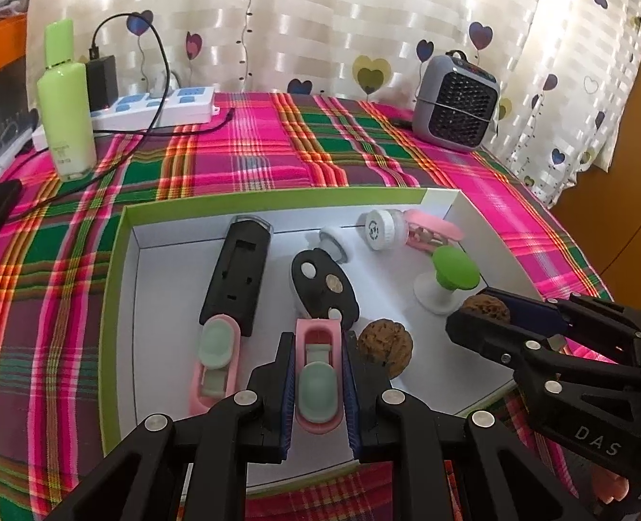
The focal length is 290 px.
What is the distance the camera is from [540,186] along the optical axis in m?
0.717

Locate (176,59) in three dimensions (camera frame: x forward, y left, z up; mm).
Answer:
(341, 224, 317)

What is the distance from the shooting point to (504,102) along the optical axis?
1.694 feet

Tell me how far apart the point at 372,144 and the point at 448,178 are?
0.318ft

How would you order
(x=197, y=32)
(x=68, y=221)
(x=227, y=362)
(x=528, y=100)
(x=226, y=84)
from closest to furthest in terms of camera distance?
1. (x=227, y=362)
2. (x=68, y=221)
3. (x=197, y=32)
4. (x=226, y=84)
5. (x=528, y=100)

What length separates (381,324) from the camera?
0.136 meters

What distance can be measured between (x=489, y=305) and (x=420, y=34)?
19.81 inches

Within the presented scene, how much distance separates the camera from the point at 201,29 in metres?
0.312

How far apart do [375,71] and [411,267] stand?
1.399 feet

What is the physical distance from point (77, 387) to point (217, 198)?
0.426 feet

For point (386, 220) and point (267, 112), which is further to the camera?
point (267, 112)

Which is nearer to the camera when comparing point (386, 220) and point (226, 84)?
point (386, 220)

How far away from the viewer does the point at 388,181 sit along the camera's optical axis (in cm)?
26.2

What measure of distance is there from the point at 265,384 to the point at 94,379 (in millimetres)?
98

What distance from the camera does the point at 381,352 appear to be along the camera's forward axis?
0.412 ft

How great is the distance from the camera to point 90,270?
0.143 meters

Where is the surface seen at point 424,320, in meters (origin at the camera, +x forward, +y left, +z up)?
(0.169, -0.063, -0.037)

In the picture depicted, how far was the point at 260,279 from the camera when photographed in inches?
5.83

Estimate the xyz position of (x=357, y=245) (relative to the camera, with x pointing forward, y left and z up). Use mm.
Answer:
(198, -25, 10)

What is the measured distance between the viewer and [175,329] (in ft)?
0.442

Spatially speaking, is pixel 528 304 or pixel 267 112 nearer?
pixel 528 304

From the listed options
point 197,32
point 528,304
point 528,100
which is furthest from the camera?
point 528,100

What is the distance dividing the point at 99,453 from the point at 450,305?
0.710 feet
